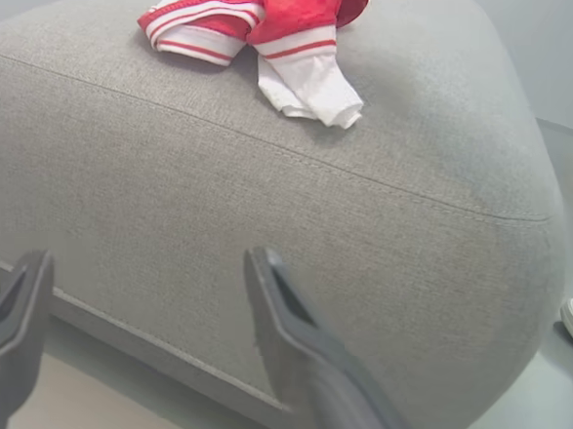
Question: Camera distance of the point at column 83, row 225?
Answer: 37.6 cm.

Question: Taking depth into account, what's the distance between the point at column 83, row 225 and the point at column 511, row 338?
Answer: 31.3 cm.

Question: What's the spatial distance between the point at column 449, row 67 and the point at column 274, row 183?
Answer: 23.3 cm.

